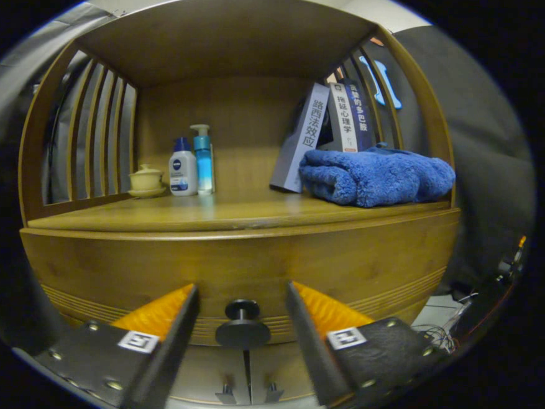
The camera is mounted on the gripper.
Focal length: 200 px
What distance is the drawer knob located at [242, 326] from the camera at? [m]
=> 0.106 m
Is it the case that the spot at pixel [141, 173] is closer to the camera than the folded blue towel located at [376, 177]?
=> No
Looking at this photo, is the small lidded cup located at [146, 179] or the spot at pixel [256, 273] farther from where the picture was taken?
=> The small lidded cup located at [146, 179]
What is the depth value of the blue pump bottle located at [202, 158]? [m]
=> 0.401 m
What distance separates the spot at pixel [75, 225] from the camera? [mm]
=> 123 mm
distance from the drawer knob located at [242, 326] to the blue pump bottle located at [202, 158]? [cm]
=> 37.9 cm
